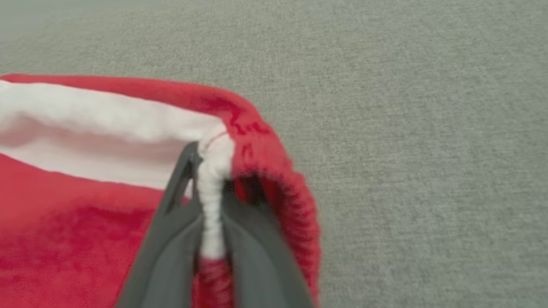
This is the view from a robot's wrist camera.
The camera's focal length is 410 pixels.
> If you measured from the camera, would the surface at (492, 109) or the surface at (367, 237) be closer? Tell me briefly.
The surface at (367, 237) is in front.
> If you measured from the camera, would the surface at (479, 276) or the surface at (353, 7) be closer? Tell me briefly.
The surface at (479, 276) is in front.
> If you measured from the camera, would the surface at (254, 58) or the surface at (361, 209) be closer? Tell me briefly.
The surface at (361, 209) is in front.
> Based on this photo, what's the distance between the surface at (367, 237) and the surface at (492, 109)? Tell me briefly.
Looks like 8.7 centimeters.
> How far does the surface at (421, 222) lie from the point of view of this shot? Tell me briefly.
15.6 centimeters.
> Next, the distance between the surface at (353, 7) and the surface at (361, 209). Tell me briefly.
Approximately 15.9 centimeters.
